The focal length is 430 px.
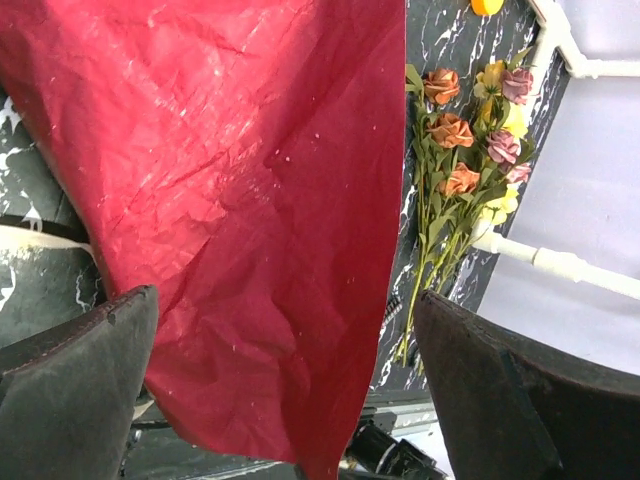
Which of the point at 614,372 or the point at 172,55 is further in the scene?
the point at 172,55

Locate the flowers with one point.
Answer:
[465,150]

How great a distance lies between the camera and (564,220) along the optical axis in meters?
0.845

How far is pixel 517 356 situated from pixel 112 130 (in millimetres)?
212

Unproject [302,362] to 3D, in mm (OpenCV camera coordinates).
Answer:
(-11, 74, 259)

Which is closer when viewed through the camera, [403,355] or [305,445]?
[305,445]

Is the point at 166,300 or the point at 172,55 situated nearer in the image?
the point at 172,55

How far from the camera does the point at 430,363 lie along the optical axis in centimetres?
13.4

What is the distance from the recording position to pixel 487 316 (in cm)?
88.8

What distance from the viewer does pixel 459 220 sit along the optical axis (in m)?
0.650

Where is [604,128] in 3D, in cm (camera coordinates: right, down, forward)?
(52.9, -20.8, 83.8)

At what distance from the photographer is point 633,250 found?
0.767m

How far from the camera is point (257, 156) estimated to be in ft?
0.853

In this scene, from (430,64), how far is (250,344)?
0.433 m

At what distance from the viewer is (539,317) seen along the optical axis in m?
0.832

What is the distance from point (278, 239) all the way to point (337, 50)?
10.8 cm

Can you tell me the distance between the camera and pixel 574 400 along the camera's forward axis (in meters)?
0.069

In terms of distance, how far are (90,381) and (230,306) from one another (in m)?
0.170
